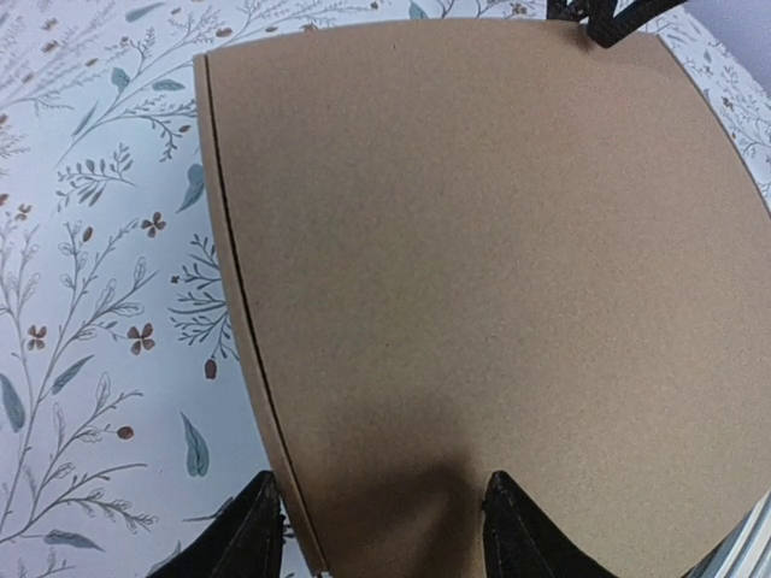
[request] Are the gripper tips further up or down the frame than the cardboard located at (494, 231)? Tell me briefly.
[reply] In the frame, the gripper tips appear further down.
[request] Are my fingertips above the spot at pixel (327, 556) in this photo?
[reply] Yes.
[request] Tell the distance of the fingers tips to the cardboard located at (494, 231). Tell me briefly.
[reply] The cardboard sits 3.1 in from the gripper's fingertips.
